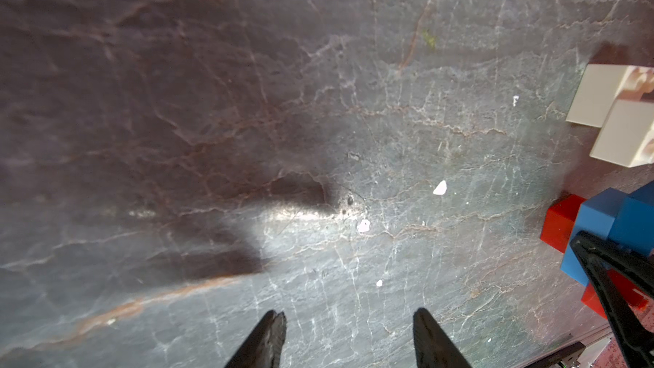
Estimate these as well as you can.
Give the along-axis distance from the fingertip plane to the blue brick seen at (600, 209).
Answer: About 7.6 cm.
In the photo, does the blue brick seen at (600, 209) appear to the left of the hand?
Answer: No.
